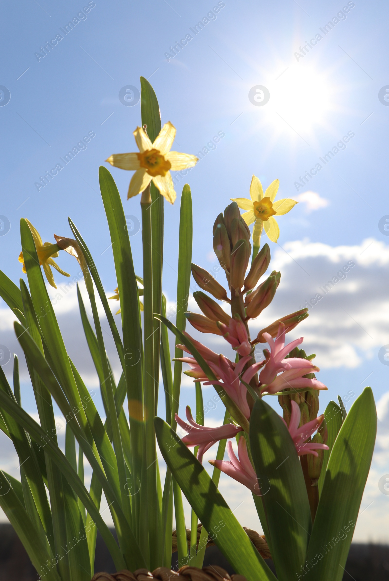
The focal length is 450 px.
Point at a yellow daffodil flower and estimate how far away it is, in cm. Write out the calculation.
Pixel: (153, 163)
Edge pixels: (114, 166), (195, 155)
Span in pixels = sqrt((195 - 114)^2 + (166 - 155)^2) = 82 px
Physical span ≈ 3.6 cm
Depth = focal length * physical span / span in pixels = 450 * 3.6 / 82 = 19.8 cm
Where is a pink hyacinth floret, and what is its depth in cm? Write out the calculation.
Pixel: (293, 381)
Edge pixels: (261, 386), (320, 381)
Span in pixels = sqrt((320 - 261)^2 + (386 - 381)^2) = 59 px
Physical span ≈ 2.8 cm
Depth = focal length * physical span / span in pixels = 450 * 2.8 / 59 = 21.4 cm
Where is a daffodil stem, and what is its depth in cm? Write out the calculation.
Pixel: (149, 386)
Edge pixels: (143, 191), (152, 569)
Span in pixels = sqrt((152 - 143)^2 + (569 - 191)^2) = 378 px
Physical span ≈ 19.8 cm
Depth = focal length * physical span / span in pixels = 450 * 19.8 / 378 = 23.6 cm
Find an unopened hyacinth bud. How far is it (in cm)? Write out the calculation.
Pixel: (286, 322)
Edge pixels: (252, 342), (307, 312)
Span in pixels = sqrt((307 - 252)^2 + (342 - 312)^2) = 63 px
Physical span ≈ 3.1 cm
Depth = focal length * physical span / span in pixels = 450 * 3.1 / 63 = 22.1 cm
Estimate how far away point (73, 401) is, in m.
0.242
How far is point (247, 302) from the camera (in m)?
0.233
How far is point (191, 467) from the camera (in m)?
0.194
